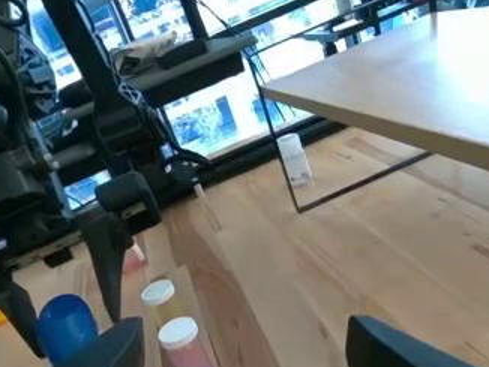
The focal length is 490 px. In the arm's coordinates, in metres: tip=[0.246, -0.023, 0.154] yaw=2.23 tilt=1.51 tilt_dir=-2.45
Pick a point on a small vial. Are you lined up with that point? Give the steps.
Small vial: pixel (179, 340)
Where the gripper would land, going straight down: below the image
Offset right in the image ~ -0.072 m
Offset up in the image ~ 0.175 m
Image right, in the arm's axes = (cos(yaw), sin(yaw)) = (cos(2.23), sin(2.23)) = (-0.612, 0.790)
Image up, in the arm's axes = (-sin(yaw), cos(yaw)) = (-0.790, -0.612)
Move = offset right * image right + offset up * image up = -0.072 * (-0.612, 0.790) + 0.175 * (-0.790, -0.612) = (-0.094, -0.164) m
Target = tip + move = (0.246, -0.023) + (-0.094, -0.164) = (0.152, -0.187) m
Length of the move = sqrt((-0.094)**2 + (-0.164)**2) = 0.189 m
Lined up (within 0.02 m)? 0.189 >= 0.02, so no
